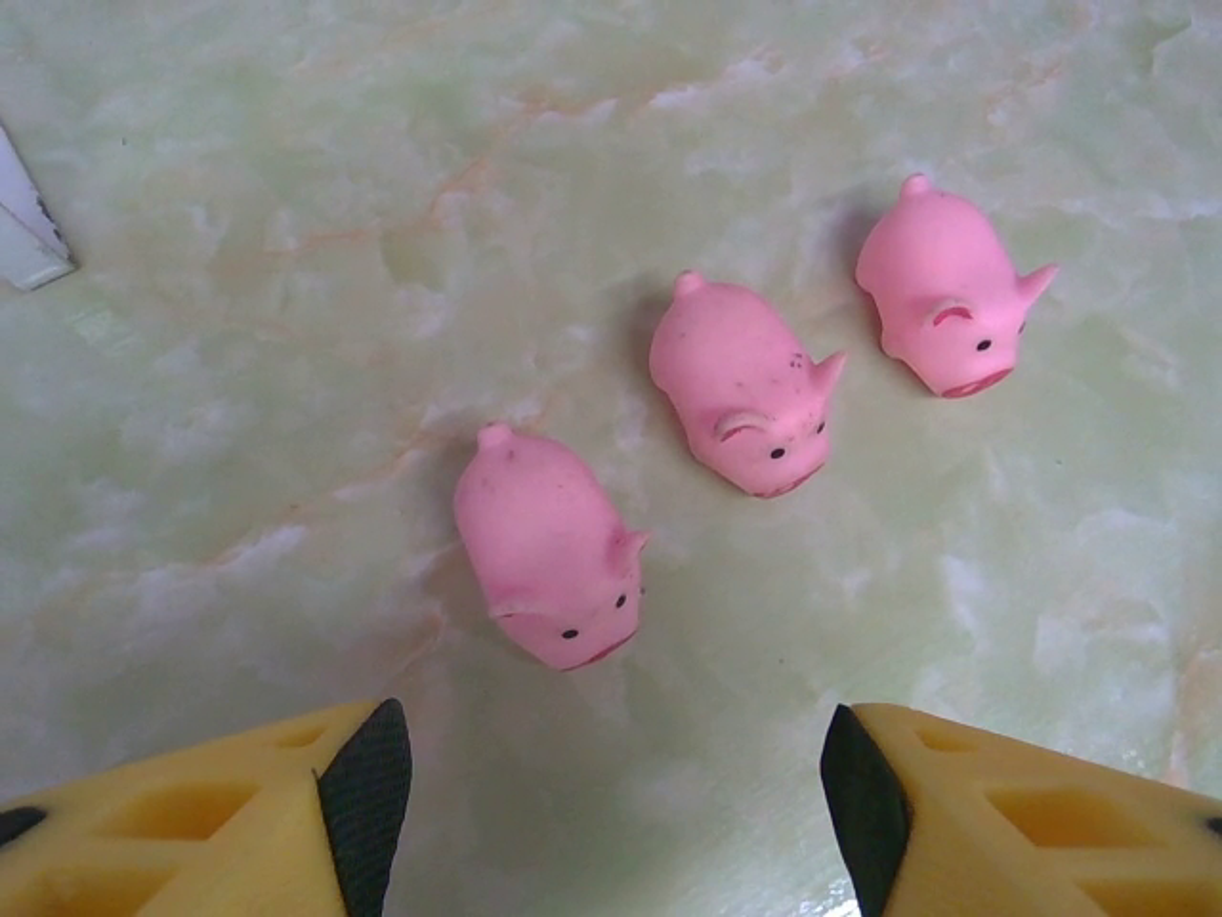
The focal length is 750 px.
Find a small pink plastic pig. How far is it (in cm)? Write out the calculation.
Position in the image: (936, 268)
Opposite edges: (869, 235), (1018, 347)
Span in the image = √((1018 − 869)² + (347 − 235)²) = 186 px
True span ≈ 4.2 cm
Distance = focal length × true span / span in the image = 750 × 4.2 / 186 = 16.9 cm
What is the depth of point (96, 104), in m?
0.182
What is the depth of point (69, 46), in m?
0.186
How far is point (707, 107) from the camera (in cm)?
20.0
